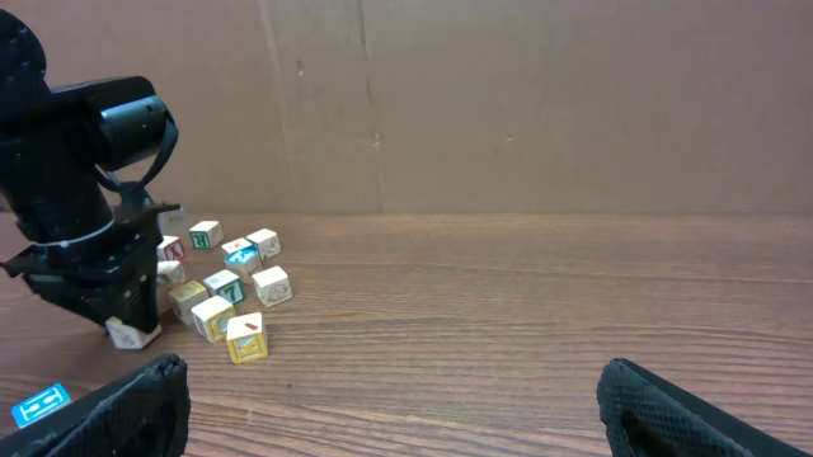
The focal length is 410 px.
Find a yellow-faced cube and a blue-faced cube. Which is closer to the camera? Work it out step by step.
Yellow-faced cube: pixel (247, 337), depth: about 36.3 cm
Blue-faced cube: pixel (224, 284), depth: about 44.0 cm
Compare the depths: 36.3 < 44.0
Answer: yellow-faced cube
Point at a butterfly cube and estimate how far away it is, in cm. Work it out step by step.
Pixel: (272, 284)
Opposite edges: (267, 269), (278, 303)
Size in the image = sqrt((278 - 267)^2 + (303 - 269)^2) = 36 px
Actual size: about 3.9 cm
Depth = focal length * actual size / size in the image = 410 * 3.9 / 36 = 44.4 cm
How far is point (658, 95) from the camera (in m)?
0.512
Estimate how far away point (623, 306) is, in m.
0.398
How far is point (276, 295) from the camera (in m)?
0.447
